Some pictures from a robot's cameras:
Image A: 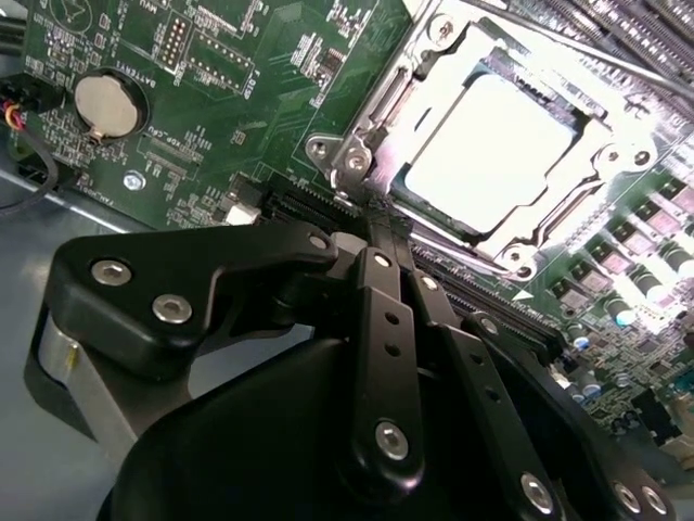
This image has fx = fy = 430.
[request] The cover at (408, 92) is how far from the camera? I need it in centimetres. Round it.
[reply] Approx. 13 cm
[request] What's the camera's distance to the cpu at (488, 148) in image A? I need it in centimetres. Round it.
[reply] Approx. 14 cm
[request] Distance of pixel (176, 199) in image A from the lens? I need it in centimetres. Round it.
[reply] Approx. 16 cm
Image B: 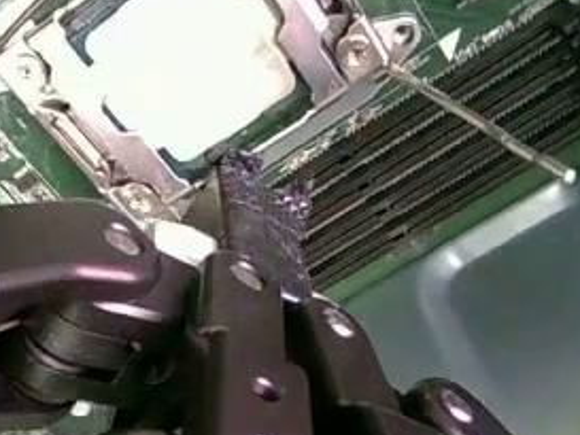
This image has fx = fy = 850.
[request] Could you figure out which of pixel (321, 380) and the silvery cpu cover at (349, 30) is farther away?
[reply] The silvery cpu cover at (349, 30)
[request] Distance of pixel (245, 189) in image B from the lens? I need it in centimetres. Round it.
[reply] Approx. 15 cm
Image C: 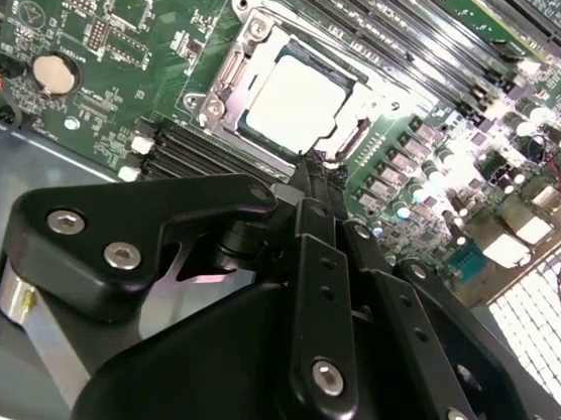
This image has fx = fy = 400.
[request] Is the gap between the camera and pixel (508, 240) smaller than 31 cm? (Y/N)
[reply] Y
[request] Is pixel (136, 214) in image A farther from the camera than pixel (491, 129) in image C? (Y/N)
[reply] N
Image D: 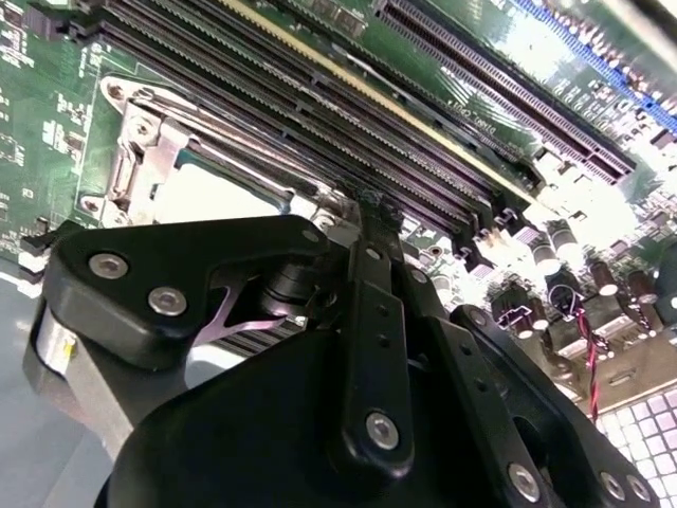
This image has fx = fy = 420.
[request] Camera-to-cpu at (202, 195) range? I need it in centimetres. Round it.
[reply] Approx. 15 cm
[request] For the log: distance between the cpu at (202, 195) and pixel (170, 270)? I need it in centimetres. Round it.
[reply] Approx. 8 cm
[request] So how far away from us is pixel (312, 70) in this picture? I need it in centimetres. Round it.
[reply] Approx. 12 cm
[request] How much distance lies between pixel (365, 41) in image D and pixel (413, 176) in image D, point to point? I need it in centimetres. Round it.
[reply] Approx. 4 cm
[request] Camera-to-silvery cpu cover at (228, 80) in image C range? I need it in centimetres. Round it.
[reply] Approx. 20 cm
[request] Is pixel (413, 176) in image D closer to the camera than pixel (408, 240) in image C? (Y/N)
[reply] Y
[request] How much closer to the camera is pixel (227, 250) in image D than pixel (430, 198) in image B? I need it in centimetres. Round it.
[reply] 16 cm
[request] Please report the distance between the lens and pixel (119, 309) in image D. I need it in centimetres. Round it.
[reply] Approx. 7 cm
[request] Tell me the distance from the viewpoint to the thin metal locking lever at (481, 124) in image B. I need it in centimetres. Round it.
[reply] Approx. 24 cm
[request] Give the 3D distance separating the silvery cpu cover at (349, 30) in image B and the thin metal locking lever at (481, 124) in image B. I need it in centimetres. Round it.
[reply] Approx. 5 cm
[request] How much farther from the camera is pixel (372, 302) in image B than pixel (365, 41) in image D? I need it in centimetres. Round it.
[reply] 14 cm
